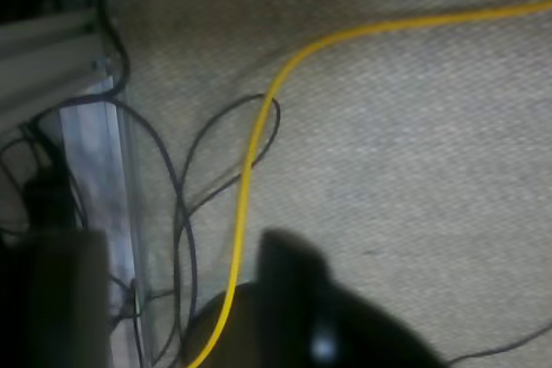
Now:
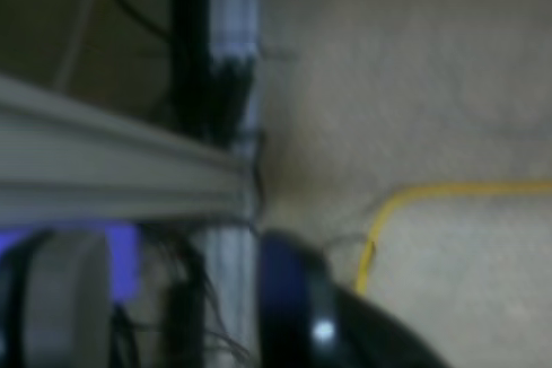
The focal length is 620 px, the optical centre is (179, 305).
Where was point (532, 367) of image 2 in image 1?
[474, 240]
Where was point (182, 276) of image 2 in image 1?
[43, 169]
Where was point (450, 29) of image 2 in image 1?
out of view
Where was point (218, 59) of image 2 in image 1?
out of view
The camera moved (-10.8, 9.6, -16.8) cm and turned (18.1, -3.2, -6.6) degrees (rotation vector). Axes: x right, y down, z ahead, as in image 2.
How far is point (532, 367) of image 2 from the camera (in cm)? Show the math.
In image 1: (474, 240)
Lens distortion: small
With the camera's turn undone = (474, 240) rotated by (-18.1, 3.2, 6.6) degrees = (521, 478)
Parallax in y = 478 - 367 = 111 px
Pixels from centre = 478 - 305 = 173 px
Depth = (focal length · move down - pixels from centre · move ahead) / parallax = (620 · 9.6 - 173 · (-16.8)) / 111 = (5952 - (-2906.4)) / 111 = 8858.4 / 111 = 79.8 cm
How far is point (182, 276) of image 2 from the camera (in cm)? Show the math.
In image 1: (43, 169)
Lens distortion: small
With the camera's turn undone = (43, 169) rotated by (-18.1, 3.2, 6.6) degrees = (86, 355)
Parallax in x = 86 - 182 = -96 px
Pixels from centre = 86 - 179 = -93 px
Depth = (focal length · move right - pixels from centre · move ahead) / parallax = (620 · (-10.8) - (-93) · (-16.8)) / (-96) = (-6696 - 1562.4) / (-96) = -8258.4 / (-96) = 86.0 cm
